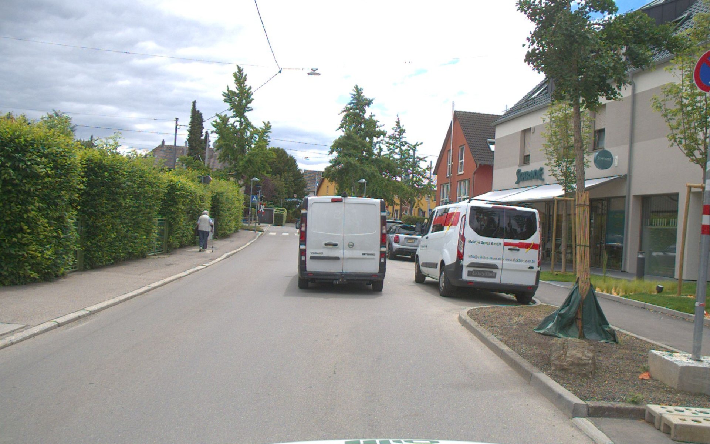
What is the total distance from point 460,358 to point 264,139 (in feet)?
167

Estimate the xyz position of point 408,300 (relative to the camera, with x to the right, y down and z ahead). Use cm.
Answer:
(91, 149, 1131)

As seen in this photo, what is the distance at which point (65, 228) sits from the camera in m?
11.7

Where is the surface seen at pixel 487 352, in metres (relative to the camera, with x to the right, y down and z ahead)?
(1.47, 1.48, 6.91)

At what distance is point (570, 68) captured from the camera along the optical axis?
8.22 meters

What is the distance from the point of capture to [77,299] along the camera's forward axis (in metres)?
9.80

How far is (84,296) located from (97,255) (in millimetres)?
3864

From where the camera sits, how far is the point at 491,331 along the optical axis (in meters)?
7.65

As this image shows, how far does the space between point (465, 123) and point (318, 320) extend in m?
39.7

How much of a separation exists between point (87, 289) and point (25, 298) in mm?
1529

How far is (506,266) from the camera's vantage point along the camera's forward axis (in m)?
12.0

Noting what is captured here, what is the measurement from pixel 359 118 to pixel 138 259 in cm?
3869

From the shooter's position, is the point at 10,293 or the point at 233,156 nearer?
the point at 10,293

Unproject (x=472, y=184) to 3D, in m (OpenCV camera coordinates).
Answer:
(8.17, -2.36, 43.63)

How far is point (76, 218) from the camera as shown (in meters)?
12.0

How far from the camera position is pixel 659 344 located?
8080mm

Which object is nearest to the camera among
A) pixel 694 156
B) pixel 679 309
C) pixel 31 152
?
pixel 31 152

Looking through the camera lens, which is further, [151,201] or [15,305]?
[151,201]

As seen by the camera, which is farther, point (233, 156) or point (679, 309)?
point (233, 156)

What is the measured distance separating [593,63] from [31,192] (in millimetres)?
9183

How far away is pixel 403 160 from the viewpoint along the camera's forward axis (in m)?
66.0

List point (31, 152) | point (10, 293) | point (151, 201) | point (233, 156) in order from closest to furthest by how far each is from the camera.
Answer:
point (10, 293)
point (31, 152)
point (151, 201)
point (233, 156)

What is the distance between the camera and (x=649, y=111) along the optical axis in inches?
816
